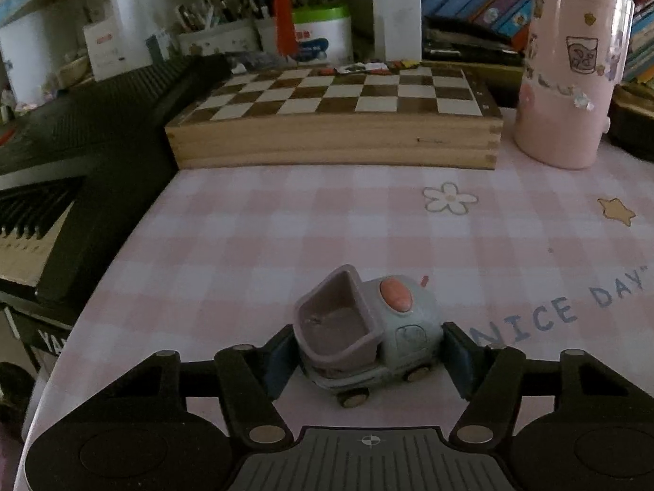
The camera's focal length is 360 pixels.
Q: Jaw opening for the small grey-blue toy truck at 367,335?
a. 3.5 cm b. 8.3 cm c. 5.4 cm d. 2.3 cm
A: c
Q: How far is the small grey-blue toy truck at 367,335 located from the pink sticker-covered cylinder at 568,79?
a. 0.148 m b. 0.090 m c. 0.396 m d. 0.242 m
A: d
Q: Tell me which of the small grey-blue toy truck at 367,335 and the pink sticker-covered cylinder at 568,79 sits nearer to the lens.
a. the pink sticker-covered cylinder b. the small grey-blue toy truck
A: b
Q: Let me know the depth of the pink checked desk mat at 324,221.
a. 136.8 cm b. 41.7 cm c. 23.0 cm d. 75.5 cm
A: c
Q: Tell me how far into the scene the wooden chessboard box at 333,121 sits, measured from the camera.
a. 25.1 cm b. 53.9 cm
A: a
